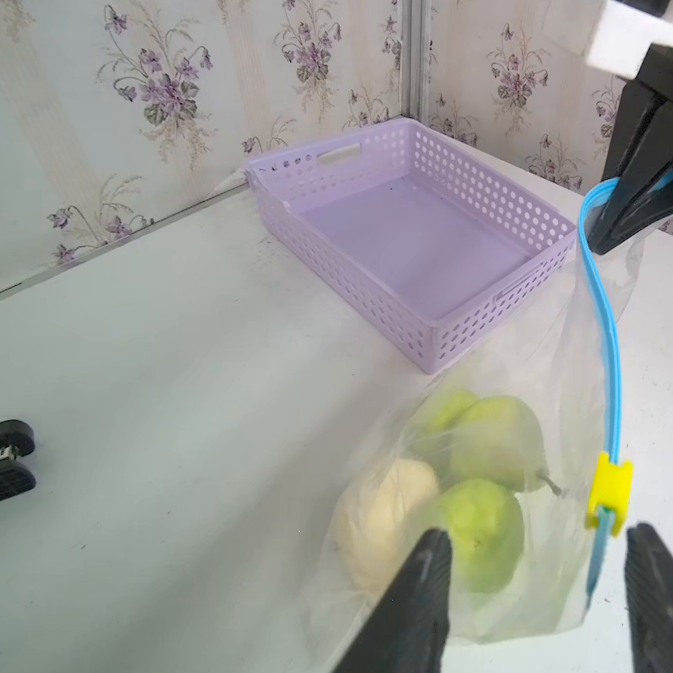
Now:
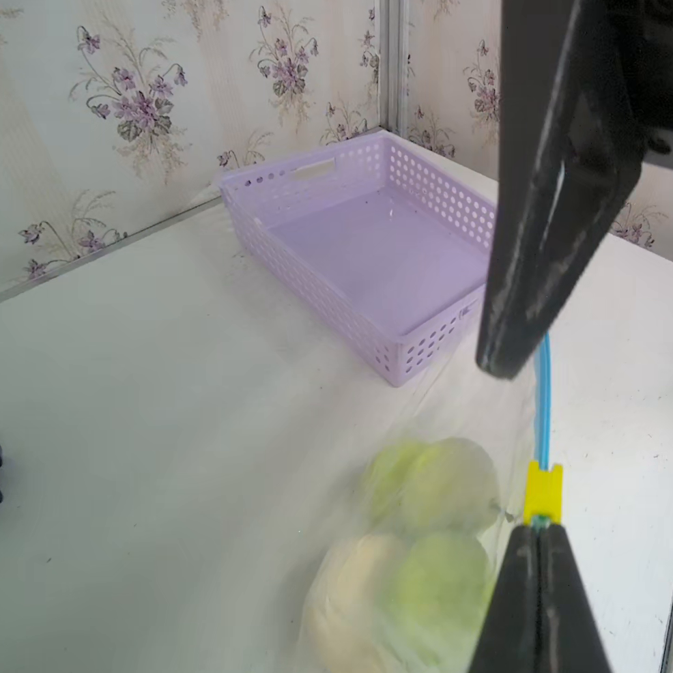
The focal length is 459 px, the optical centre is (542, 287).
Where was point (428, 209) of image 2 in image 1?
[455, 195]
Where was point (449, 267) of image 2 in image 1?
[477, 254]
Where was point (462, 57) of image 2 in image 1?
[485, 42]
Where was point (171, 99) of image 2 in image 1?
[197, 83]
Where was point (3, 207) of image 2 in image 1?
[32, 190]
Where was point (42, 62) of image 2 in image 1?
[70, 41]
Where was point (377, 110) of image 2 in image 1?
[399, 98]
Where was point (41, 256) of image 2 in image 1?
[69, 241]
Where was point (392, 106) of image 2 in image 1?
[413, 94]
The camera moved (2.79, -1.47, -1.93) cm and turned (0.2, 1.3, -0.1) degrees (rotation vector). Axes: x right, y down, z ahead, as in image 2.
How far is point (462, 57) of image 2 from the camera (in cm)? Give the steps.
Match in image 1: (485, 42)
Lens distortion: small, but non-square pixels can throw off triangulation
Estimated depth ≈ 84.9 cm
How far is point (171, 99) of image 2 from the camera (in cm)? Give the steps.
Match in image 1: (197, 83)
Lens distortion: small, but non-square pixels can throw off triangulation
Estimated depth ≈ 58.8 cm
